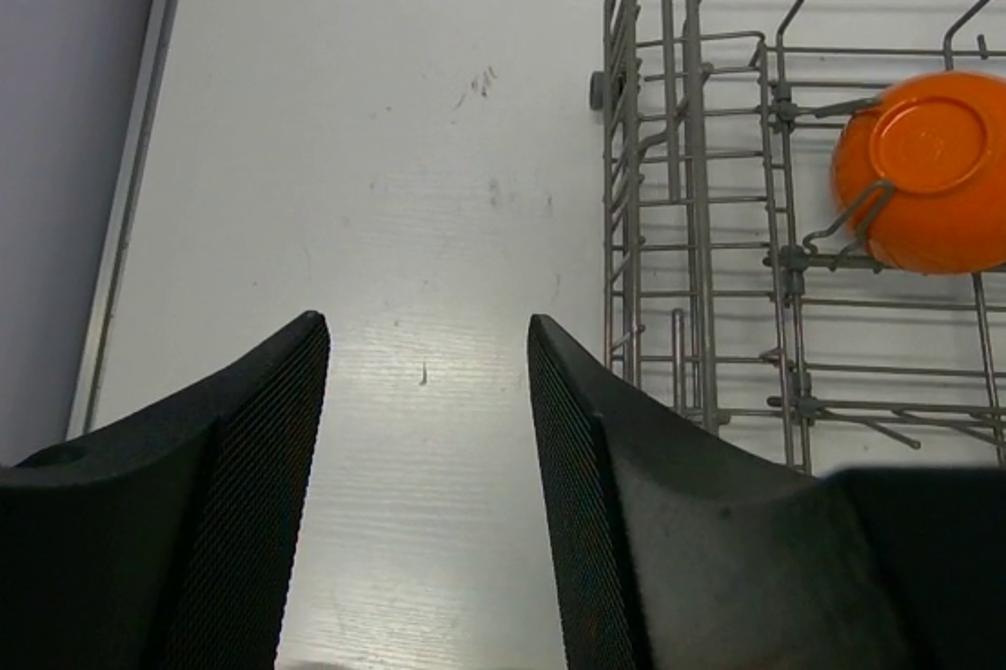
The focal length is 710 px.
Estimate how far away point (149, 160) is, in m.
0.524
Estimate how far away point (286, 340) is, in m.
0.125
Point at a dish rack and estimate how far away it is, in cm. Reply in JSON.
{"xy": [732, 282], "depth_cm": 46.0}
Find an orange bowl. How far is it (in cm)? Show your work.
Location: (950, 137)
Edge pixels: (934, 75), (934, 273)
Size in pixels = 273 - 75 = 198 px
Actual size ≈ 10.6 cm
Distance from the camera = focal length · actual size / size in pixels = 710 · 10.6 / 198 = 38.0 cm
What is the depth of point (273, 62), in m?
0.539
